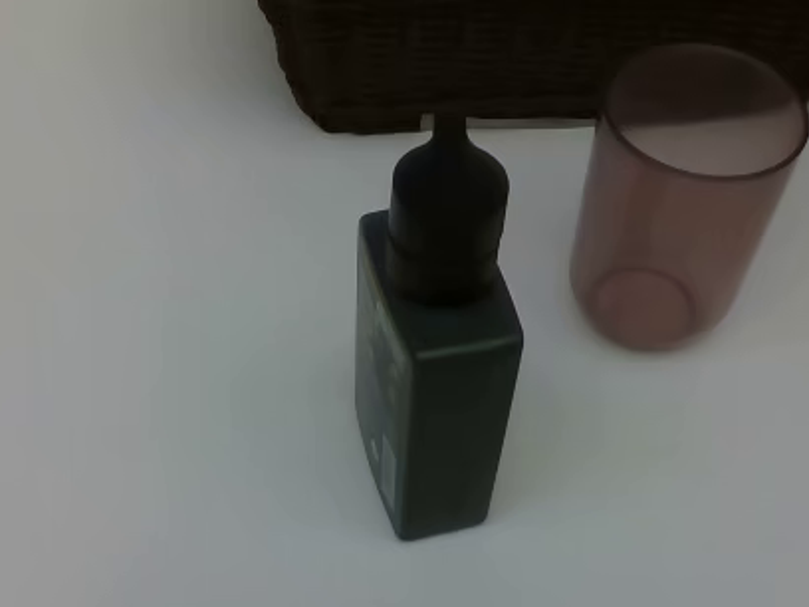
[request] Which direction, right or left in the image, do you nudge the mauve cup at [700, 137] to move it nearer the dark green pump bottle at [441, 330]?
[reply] left
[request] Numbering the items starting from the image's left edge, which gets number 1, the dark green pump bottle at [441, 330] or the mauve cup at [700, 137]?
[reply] the dark green pump bottle
